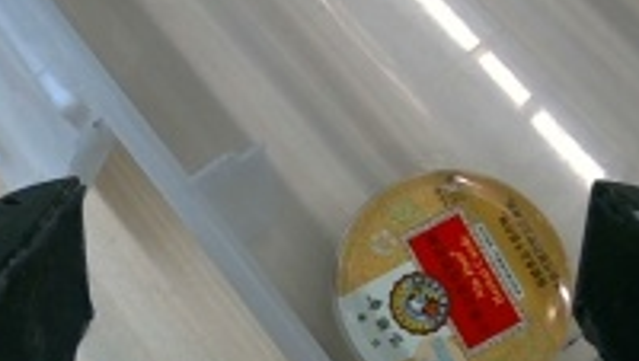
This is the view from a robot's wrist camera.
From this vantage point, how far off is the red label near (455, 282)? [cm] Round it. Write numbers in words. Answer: Twenty-one centimetres
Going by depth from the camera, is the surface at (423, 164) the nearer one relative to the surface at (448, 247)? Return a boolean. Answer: False
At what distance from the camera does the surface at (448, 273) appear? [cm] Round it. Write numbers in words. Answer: Twenty-one centimetres
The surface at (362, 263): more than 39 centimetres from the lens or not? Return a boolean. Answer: False
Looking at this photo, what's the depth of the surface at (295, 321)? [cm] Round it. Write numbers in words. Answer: Twenty-three centimetres
